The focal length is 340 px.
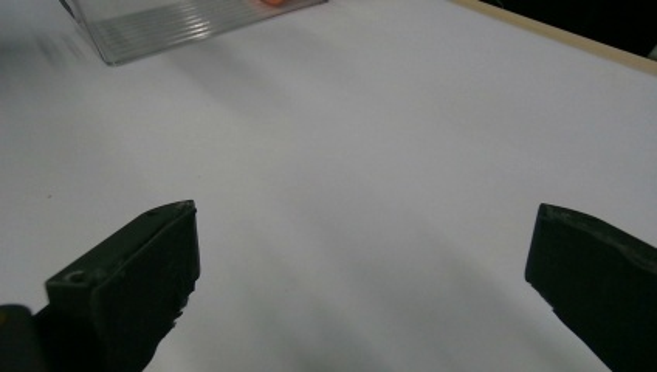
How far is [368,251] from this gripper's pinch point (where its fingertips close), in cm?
6.7

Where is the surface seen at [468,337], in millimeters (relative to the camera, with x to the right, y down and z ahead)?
(61, 65, 144)

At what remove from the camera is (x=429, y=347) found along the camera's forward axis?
141 millimetres

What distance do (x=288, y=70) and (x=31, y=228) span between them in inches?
8.13

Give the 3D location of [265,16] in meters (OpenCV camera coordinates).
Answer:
(-0.068, -0.184, 0.363)

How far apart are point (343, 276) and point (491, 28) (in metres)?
0.327

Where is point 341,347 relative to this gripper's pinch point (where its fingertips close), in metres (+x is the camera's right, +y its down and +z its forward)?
(-0.003, 0.062, 0.029)

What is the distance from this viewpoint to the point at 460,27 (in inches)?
13.92

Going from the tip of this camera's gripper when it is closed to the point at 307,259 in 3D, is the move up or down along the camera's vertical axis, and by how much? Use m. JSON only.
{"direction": "down", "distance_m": 0.030}

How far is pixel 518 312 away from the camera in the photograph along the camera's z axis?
152mm

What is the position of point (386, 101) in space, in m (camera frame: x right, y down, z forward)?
(0.045, -0.065, 0.260)

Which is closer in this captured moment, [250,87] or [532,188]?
[532,188]

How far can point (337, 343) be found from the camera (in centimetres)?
14.3

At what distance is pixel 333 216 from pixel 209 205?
0.071 meters

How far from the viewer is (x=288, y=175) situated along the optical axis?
20.7cm

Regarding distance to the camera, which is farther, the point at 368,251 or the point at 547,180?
the point at 547,180

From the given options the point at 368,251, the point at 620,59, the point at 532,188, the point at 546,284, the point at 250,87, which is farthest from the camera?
the point at 620,59

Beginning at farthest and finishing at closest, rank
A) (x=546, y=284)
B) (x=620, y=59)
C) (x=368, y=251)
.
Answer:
(x=620, y=59), (x=368, y=251), (x=546, y=284)

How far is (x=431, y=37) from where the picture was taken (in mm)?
334

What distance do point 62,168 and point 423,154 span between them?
0.230 m

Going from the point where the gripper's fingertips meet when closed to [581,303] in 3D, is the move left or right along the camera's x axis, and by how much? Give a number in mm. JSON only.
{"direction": "right", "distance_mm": 47}

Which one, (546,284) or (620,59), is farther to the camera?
(620,59)

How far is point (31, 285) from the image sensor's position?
0.520 ft

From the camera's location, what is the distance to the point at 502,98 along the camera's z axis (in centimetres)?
26.6

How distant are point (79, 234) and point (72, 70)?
189 millimetres

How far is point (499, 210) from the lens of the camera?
191 millimetres

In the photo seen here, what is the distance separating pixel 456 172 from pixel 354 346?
0.124 m
